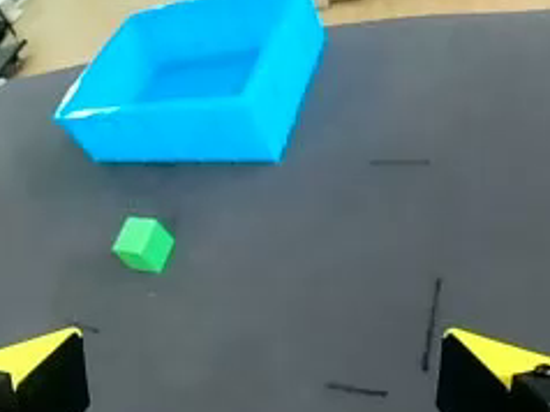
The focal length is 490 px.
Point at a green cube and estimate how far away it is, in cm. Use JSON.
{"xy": [139, 241], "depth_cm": 35.3}
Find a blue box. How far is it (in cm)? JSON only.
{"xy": [179, 130], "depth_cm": 39.4}
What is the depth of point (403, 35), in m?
0.44
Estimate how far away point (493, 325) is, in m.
0.24
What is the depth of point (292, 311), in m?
0.30
